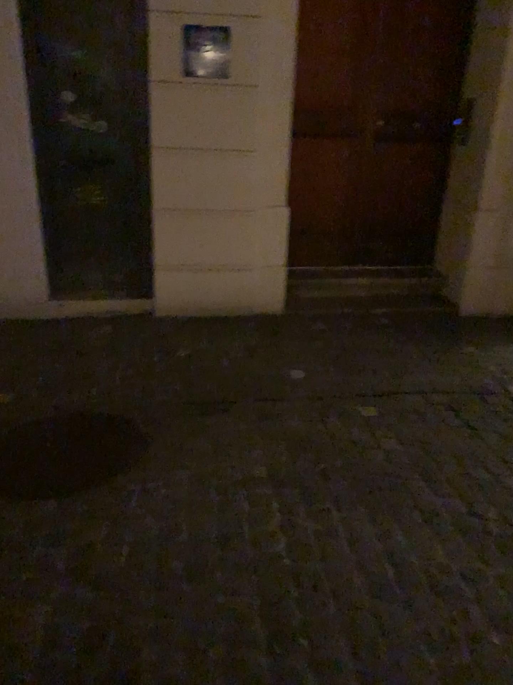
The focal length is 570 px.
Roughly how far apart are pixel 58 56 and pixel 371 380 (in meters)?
2.74

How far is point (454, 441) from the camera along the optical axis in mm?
2625

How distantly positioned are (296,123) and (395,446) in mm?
2677

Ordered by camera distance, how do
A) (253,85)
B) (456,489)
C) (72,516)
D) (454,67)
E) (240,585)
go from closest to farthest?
(240,585) → (72,516) → (456,489) → (253,85) → (454,67)

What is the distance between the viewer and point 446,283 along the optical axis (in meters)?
4.49

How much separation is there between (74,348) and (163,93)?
5.34ft

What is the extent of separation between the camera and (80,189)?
3854 mm

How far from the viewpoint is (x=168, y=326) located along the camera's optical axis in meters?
3.81

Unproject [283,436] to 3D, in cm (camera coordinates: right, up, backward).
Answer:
(13, -46, -262)

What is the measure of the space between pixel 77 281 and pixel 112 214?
53 centimetres

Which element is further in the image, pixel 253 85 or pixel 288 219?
pixel 288 219

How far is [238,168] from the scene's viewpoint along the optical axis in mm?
3709

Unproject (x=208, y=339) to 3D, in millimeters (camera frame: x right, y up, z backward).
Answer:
(-301, -31, -3650)

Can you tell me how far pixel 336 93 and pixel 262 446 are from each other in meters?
2.88

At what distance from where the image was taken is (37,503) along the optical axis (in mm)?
2109

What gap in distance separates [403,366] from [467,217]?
1479 mm

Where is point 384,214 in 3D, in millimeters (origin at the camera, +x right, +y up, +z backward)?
(1048, 978, -4617)

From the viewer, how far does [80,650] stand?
1501 millimetres

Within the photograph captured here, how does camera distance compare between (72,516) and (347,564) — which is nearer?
(347,564)

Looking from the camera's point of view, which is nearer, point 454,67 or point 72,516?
point 72,516

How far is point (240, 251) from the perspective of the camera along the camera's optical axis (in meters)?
3.92

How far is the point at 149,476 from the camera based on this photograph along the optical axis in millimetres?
2289

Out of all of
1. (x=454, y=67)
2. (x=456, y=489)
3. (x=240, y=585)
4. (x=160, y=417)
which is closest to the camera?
(x=240, y=585)
